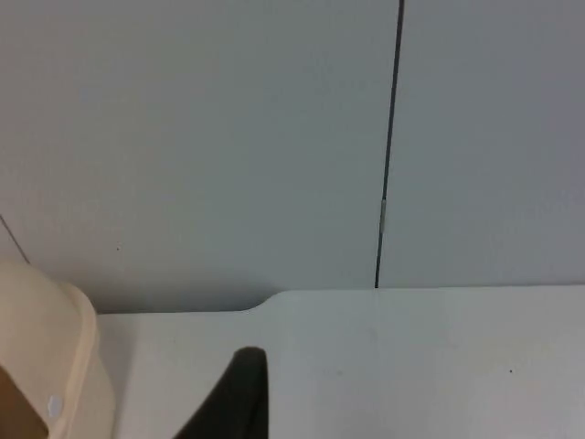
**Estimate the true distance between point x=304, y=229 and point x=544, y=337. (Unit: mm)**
A straight line from point x=304, y=229 to point x=544, y=337 would be 286 millimetres long.

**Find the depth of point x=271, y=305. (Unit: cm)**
Measured from the camera, point x=271, y=305 is 66.1 centimetres away.

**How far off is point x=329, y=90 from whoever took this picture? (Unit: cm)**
Along the camera's viewing axis, point x=329, y=90 is 44.8 centimetres out.

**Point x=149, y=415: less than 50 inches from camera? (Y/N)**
Y.

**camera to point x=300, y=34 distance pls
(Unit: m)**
Point x=300, y=34 lies at roughly 0.410 metres from the camera.

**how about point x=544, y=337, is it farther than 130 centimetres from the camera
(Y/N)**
N.

